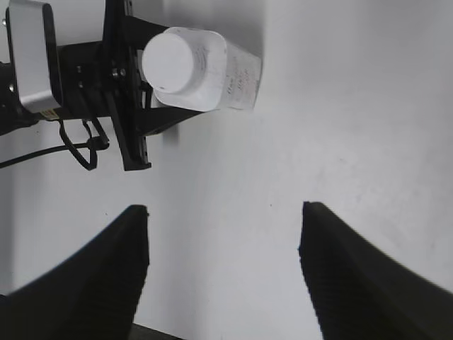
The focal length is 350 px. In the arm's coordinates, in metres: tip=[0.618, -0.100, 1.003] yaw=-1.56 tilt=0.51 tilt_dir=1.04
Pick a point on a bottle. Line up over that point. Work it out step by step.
Bottle: at (213, 74)
Spot straight below the gripper: (325, 147)
Gap right in the image: about -0.062 m
Gap up in the image: about 0.061 m
Image right, in the arm's axes = (cos(yaw), sin(yaw)) = (cos(-1.56), sin(-1.56)) = (0.011, -1.000)
Image up, in the arm's axes = (-sin(yaw), cos(yaw)) = (1.000, 0.011)
Move = gap right * image right + gap up * image up = -0.062 * (0.011, -1.000) + 0.061 * (1.000, 0.011) = (0.060, 0.063) m
Target = tip + move = (0.618, -0.100) + (0.060, 0.063) = (0.678, -0.037) m
Distance to move = sqrt(0.060^2 + 0.063^2) = 0.087 m
Already lined up (within 0.02 m)? 0.087 >= 0.02, so no
